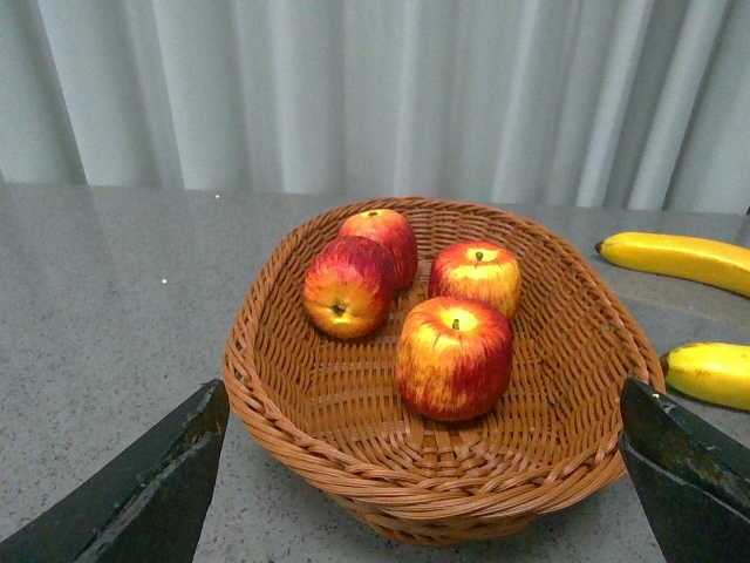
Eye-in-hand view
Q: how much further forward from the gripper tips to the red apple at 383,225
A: 0.274 meters.
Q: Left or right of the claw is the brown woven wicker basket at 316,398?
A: Left.
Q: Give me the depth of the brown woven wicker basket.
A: 0.296 meters.
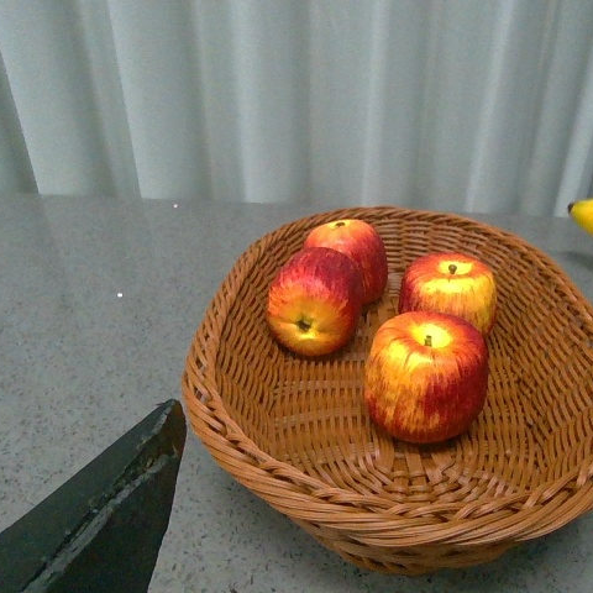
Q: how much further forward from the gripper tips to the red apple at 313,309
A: 0.198 meters.
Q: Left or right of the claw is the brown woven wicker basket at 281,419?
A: Left.
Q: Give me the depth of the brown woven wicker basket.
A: 0.295 meters.
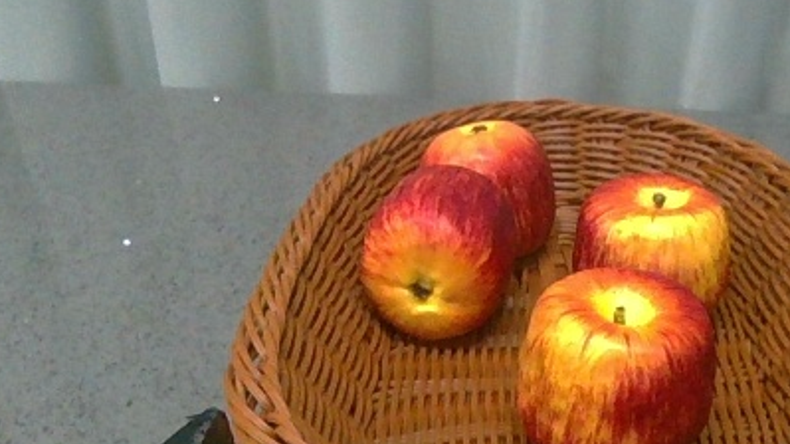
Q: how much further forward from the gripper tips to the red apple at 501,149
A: 0.275 meters.
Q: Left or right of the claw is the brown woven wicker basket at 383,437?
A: Left.
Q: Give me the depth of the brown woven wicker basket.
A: 0.297 meters.
